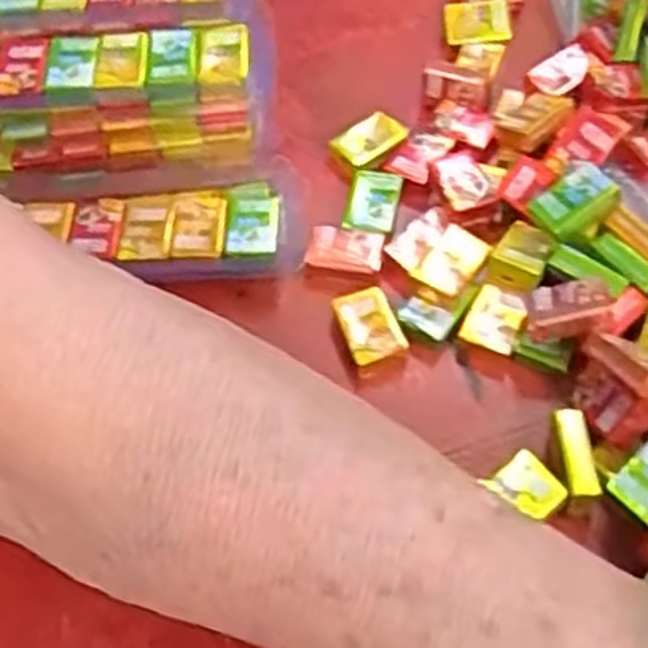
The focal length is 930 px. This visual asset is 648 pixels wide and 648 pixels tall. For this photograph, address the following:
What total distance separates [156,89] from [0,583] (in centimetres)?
15.9

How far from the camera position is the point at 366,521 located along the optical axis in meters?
0.19

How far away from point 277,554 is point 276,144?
7.27 inches

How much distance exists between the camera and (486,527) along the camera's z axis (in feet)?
0.64

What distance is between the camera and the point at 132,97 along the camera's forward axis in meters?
0.31

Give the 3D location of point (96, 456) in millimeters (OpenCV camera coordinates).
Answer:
(-47, 27, 196)

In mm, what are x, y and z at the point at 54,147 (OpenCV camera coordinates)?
(-94, -62, 323)

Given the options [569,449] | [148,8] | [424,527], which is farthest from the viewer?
[148,8]

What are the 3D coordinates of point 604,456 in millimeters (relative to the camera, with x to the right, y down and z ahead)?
(80, 37, 266)

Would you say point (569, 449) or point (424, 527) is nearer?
point (424, 527)

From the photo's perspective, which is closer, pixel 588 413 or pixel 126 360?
pixel 126 360

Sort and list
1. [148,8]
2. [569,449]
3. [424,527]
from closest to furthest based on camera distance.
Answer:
[424,527] → [569,449] → [148,8]

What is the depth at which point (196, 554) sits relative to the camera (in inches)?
7.67

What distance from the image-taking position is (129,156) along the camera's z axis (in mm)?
327

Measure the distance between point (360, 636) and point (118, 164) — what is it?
0.20m

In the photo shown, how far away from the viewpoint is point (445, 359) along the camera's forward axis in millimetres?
291

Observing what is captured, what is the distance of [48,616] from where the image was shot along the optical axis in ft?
0.85

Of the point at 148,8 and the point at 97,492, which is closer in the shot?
the point at 97,492

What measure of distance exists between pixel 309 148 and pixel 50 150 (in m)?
0.09

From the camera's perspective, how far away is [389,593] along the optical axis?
0.18 meters

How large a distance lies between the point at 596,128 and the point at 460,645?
0.631ft

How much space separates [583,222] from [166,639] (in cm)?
17.3

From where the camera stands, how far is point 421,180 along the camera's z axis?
0.32 meters
